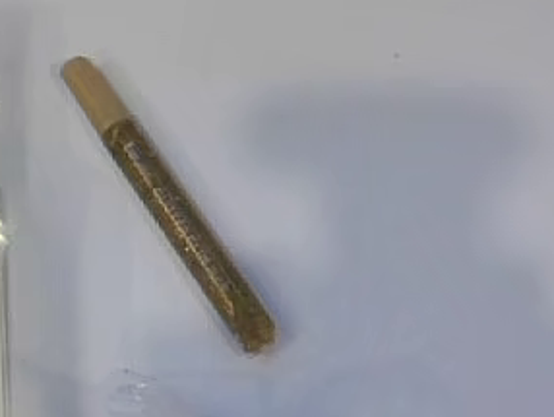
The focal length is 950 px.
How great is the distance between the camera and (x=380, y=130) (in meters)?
0.35

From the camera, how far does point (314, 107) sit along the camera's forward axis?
1.156 ft

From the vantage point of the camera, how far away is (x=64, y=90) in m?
0.36

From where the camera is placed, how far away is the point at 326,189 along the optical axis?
1.122 feet

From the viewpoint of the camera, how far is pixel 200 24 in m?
0.37

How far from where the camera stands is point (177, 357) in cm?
32.7

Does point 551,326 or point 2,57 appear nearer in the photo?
point 551,326

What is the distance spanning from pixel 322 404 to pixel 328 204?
0.07m

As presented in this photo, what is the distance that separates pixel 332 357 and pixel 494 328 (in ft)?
0.18

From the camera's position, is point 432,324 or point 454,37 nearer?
point 432,324

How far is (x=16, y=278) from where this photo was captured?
1.121ft

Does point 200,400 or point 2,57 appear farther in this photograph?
point 2,57

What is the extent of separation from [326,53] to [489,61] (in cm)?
6.0

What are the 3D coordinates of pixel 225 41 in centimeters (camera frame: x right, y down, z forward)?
(-1.9, -6.3, 36.4)

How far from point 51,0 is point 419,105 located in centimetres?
14.8

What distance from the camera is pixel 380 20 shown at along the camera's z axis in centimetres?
36.1

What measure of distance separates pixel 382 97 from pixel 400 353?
0.10 meters

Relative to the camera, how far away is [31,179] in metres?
0.35

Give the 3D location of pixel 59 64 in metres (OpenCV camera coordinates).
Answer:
(-0.083, -0.054, 0.367)

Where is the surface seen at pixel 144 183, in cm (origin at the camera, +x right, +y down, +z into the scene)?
(-4.7, -0.9, 33.6)

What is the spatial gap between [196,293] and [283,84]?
85 mm
